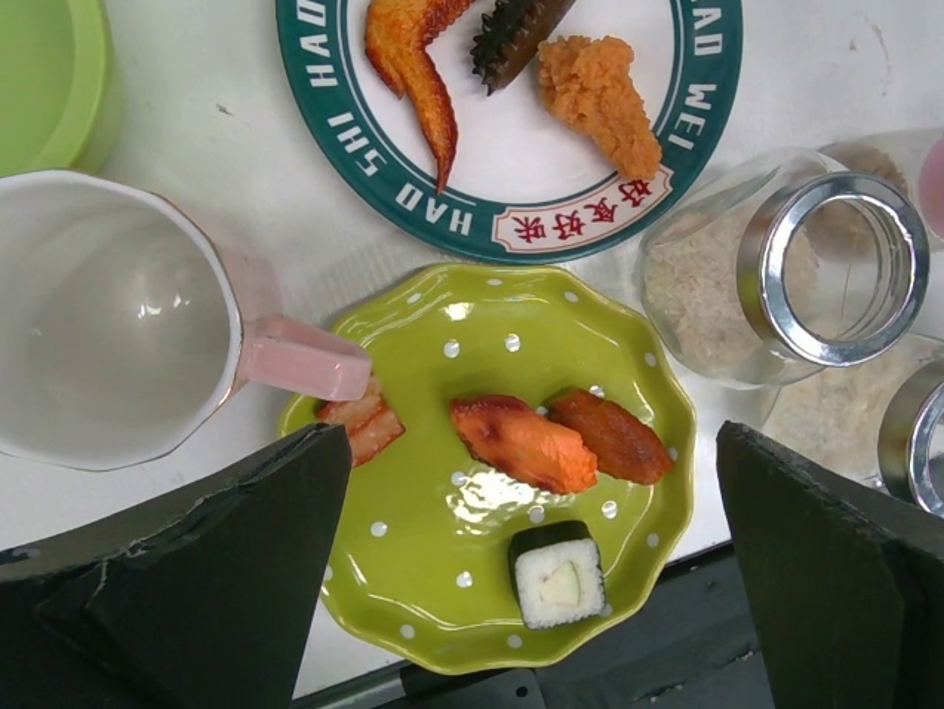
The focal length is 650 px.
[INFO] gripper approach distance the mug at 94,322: 0.08 meters
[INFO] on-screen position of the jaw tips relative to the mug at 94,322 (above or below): below
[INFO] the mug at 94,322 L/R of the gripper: left
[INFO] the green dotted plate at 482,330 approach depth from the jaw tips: 0.12 meters
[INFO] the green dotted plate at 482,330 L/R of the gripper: left
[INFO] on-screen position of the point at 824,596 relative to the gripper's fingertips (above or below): below
